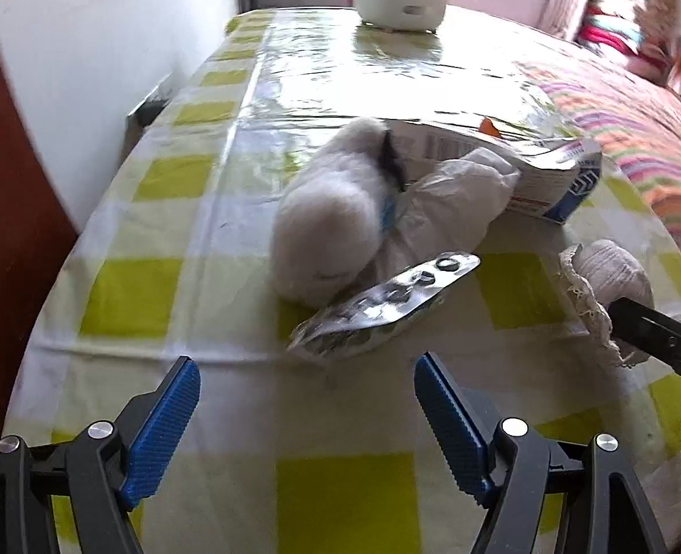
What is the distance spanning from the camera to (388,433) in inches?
5.41

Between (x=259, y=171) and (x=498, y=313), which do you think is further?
(x=259, y=171)

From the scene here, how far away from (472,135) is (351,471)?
18.9 centimetres

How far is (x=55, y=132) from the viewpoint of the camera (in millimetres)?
333

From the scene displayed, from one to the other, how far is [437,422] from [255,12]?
99.8 cm

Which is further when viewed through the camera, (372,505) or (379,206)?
(379,206)

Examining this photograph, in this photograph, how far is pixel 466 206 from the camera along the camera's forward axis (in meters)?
0.170

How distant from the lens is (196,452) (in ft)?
0.406

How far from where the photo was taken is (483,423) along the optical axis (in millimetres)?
78

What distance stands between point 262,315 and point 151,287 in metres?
0.067

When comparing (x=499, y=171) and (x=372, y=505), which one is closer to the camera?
(x=372, y=505)

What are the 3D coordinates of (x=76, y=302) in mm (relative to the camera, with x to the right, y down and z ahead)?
(-151, 16, 160)

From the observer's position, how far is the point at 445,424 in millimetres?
89

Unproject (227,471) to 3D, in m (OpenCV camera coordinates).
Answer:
(-0.044, 0.079, 0.121)

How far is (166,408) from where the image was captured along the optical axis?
8.3 cm

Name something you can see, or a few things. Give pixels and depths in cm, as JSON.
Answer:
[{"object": "checked table", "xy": [342, 513], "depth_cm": 11.5}, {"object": "foil pill strip", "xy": [382, 307], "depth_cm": 13.6}]

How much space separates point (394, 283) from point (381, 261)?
0.021m

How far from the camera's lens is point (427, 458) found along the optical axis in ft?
0.430
